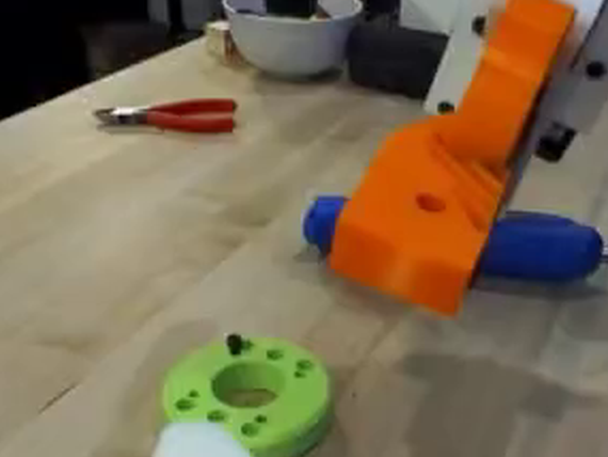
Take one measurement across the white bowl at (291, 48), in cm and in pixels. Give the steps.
True size ≈ 12.5 cm
Edges: (230, 30), (347, 34)
Size in pixels = √((347 - 230)² + (34 - 30)²) = 117 px
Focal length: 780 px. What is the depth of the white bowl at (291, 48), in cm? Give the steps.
Distance from the camera = focal length × true size / size in pixels = 780 × 12.5 / 117 = 83.3 cm
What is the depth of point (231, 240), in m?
0.571
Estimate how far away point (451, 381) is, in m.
0.452
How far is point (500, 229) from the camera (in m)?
0.519
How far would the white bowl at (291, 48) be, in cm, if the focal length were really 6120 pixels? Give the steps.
Distance from the camera = focal length × true size / size in pixels = 6120 × 12.5 / 117 = 653.8 cm
